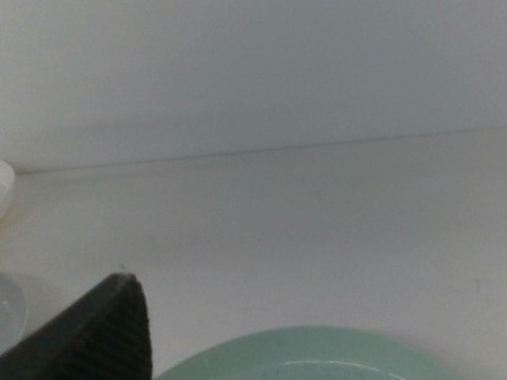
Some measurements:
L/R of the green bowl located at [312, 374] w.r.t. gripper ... left
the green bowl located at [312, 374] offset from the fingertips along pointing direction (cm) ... 21.5
